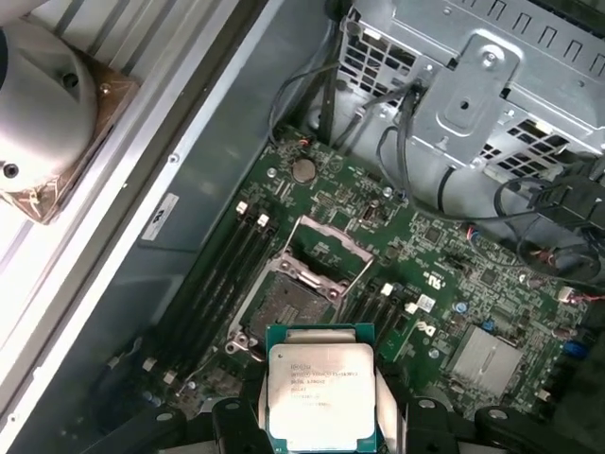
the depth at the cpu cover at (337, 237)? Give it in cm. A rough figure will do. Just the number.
32
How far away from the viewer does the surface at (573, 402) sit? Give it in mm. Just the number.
288
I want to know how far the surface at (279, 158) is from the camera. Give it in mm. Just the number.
327
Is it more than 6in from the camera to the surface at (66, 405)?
Yes.
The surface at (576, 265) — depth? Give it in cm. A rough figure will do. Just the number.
31
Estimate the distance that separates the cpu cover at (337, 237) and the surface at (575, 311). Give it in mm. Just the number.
210
